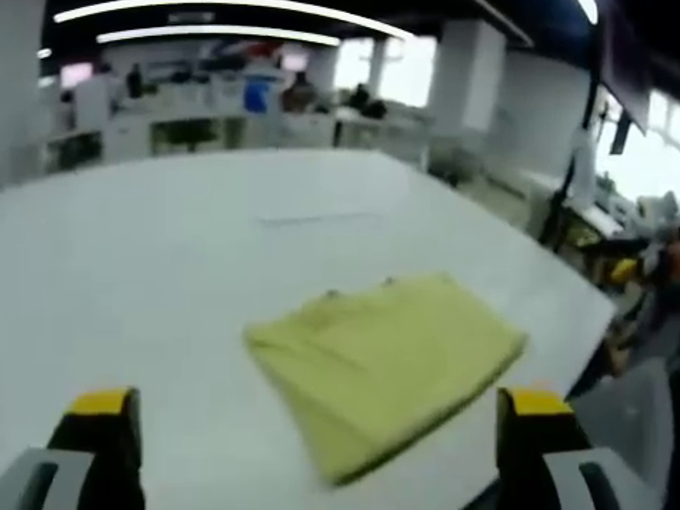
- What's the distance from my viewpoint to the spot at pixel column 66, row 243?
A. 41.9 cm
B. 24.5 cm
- A
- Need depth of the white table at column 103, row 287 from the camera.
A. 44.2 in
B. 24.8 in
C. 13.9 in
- C
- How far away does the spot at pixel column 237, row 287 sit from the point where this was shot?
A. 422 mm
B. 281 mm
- A
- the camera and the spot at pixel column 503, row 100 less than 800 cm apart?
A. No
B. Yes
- B
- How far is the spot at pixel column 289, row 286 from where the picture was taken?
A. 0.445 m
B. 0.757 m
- A
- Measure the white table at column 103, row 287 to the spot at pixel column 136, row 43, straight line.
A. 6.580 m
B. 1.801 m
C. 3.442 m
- A
